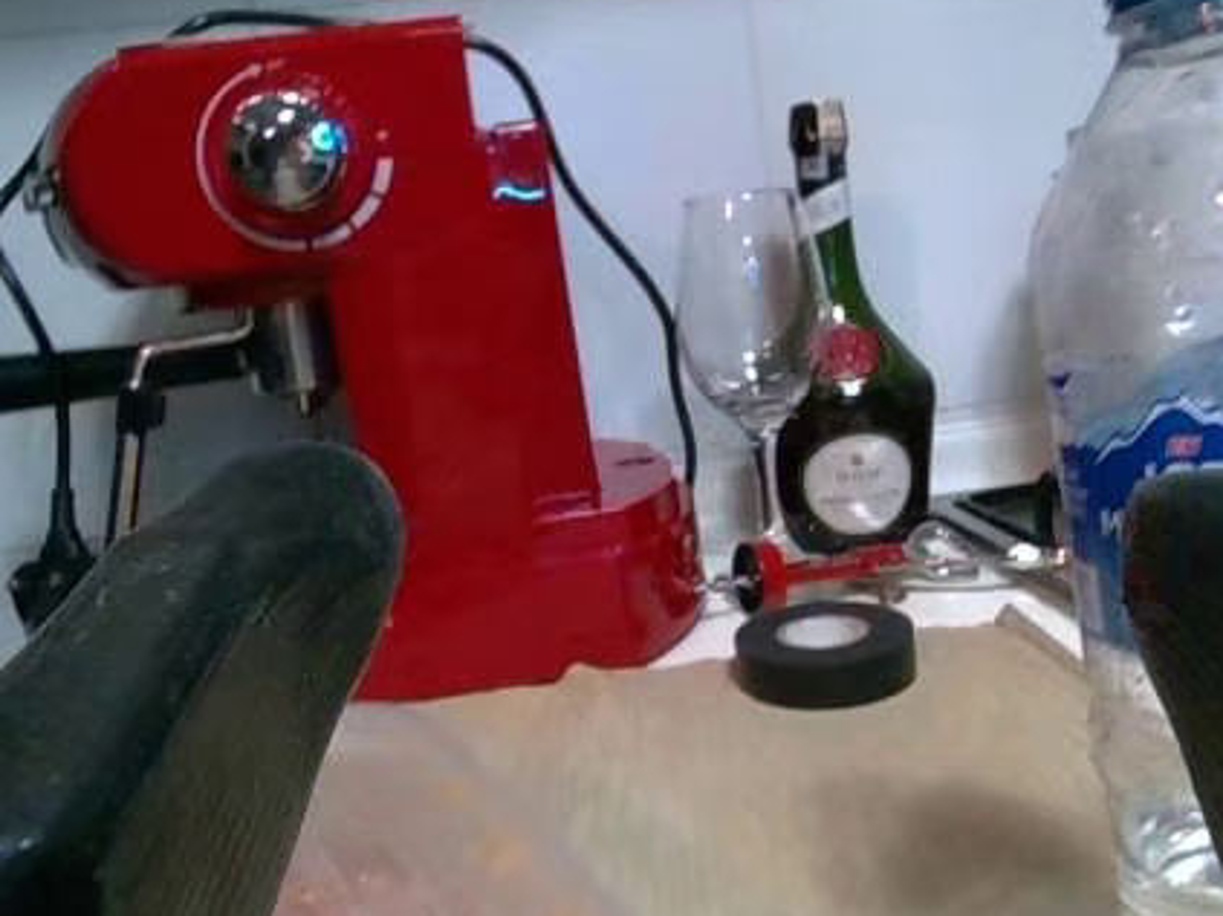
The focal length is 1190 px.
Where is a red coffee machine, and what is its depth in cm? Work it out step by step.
Position in the image: (310, 180)
Endpoints: (216, 41), (474, 688)
Size in pixels = √((474 − 216)² + (688 − 41)²) = 697 px
True size ≈ 27.8 cm
Depth = focal length × true size / size in pixels = 1190 × 27.8 / 697 = 47.5 cm
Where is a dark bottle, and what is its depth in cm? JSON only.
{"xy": [857, 437], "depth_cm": 60.2}
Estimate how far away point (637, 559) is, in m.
0.515
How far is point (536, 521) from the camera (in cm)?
50.6
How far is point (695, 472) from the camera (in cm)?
64.9
